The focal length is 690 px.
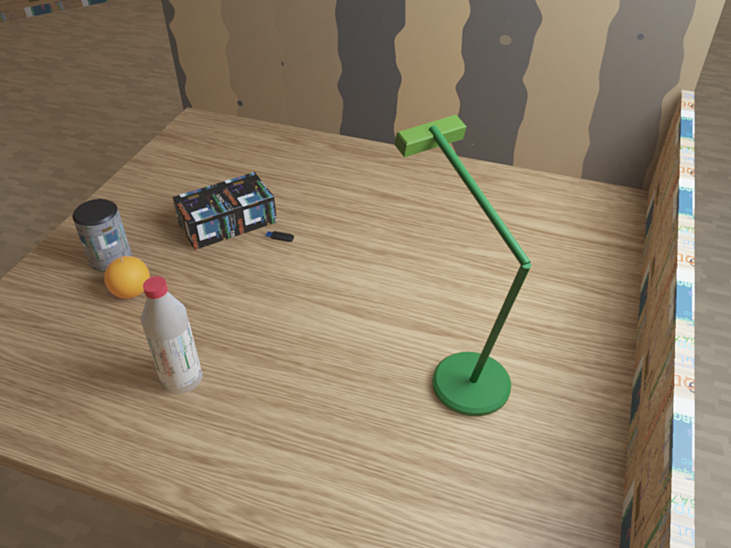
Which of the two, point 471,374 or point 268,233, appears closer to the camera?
point 471,374

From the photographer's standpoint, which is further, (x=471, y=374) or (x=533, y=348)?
(x=533, y=348)

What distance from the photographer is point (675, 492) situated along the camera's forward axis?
0.654 m

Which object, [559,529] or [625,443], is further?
[625,443]

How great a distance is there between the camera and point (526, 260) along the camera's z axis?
0.787 m

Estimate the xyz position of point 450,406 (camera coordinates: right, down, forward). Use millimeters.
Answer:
(121, 189, 985)

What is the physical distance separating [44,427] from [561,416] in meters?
0.733

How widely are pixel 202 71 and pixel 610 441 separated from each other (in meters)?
1.161

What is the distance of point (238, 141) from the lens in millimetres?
1532

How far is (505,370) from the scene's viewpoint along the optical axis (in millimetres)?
1029

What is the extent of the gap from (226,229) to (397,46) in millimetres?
498

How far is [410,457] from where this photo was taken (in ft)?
3.073

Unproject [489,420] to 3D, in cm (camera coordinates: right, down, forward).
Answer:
(17.6, 20.8, 98.1)

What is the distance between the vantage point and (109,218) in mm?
1155

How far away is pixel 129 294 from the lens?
3.735 feet

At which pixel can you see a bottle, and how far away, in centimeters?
(170, 339), 94.0 centimeters

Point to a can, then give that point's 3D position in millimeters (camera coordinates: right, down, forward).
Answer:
(101, 232), at (-442, -69, 1158)

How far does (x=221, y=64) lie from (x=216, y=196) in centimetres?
41.8

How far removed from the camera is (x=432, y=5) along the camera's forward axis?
1.291 meters
